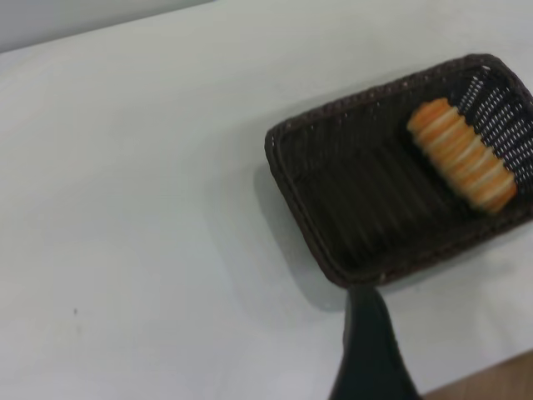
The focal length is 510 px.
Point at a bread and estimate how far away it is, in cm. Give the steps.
Pixel: (462, 153)
Opposite edges: (419, 108), (505, 205)
Span in the image = sqrt((505 - 419)^2 + (205 - 108)^2) = 130 px
Actual span ≈ 14.5 cm
Distance from the camera = focal length * actual span / span in the image = 510 * 14.5 / 130 = 56.9 cm
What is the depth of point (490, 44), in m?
0.720
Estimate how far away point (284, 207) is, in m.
0.605
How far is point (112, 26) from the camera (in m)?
0.699
